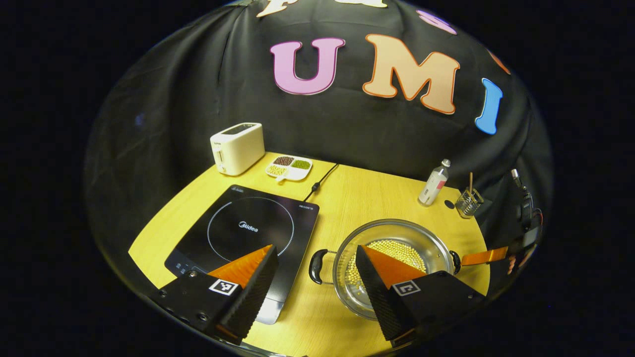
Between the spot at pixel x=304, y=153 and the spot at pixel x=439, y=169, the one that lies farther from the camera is the spot at pixel x=304, y=153.
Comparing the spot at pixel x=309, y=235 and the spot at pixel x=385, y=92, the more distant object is the spot at pixel x=385, y=92.
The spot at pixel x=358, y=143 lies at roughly 583 millimetres from the camera.
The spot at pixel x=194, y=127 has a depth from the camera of 561 millimetres.
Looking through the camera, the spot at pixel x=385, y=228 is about 308 millimetres away.
